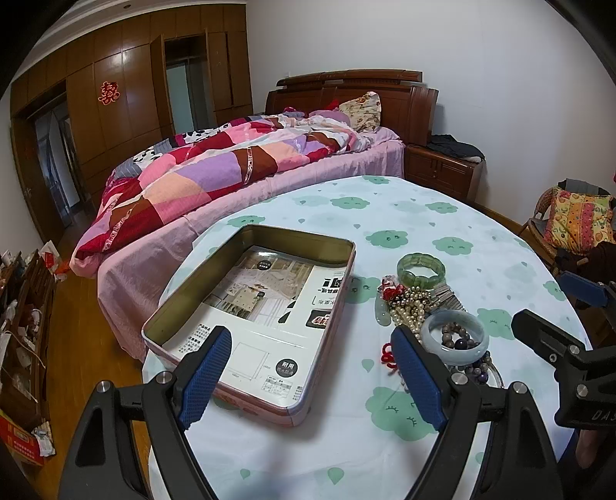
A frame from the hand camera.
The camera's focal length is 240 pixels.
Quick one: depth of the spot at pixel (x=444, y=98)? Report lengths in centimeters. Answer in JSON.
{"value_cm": 128.1}
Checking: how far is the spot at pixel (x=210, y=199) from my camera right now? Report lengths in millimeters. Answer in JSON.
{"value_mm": 823}
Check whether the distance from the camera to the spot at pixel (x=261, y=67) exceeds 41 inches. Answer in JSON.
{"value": true}
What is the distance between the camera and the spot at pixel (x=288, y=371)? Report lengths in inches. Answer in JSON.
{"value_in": 7.5}
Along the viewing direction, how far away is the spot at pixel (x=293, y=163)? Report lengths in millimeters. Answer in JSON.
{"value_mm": 1058}
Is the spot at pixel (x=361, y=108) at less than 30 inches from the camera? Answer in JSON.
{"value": false}
